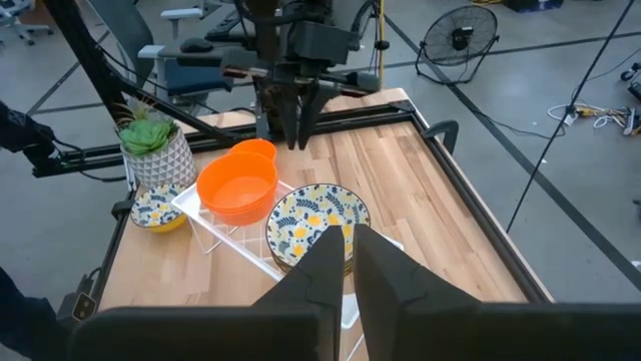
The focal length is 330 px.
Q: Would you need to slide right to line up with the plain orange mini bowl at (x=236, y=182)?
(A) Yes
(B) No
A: B
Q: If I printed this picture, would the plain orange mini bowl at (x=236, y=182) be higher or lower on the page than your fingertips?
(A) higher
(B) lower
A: A
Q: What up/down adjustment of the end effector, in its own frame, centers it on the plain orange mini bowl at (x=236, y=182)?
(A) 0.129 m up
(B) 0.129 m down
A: B
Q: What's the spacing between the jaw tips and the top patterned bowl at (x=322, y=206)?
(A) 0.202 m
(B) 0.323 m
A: B
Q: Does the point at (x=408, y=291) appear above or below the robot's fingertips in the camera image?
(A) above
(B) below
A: B
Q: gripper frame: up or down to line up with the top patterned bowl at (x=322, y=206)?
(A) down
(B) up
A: A
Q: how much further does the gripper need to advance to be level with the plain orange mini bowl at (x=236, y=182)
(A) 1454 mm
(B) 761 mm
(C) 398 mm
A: C
